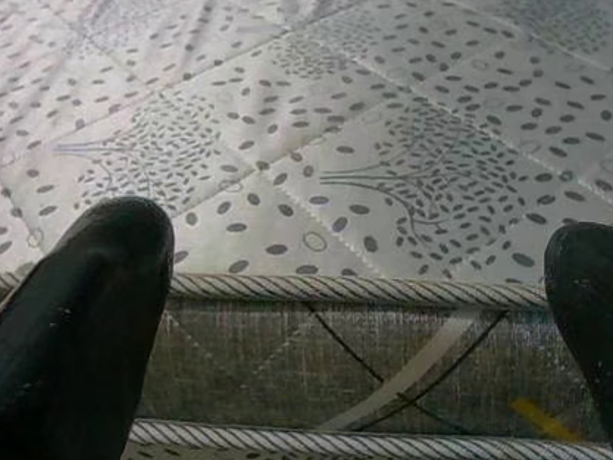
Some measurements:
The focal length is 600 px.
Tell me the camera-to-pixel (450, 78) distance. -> ~32.4 cm
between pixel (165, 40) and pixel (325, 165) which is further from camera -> Pixel (165, 40)
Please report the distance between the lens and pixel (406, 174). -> ~27.2 cm
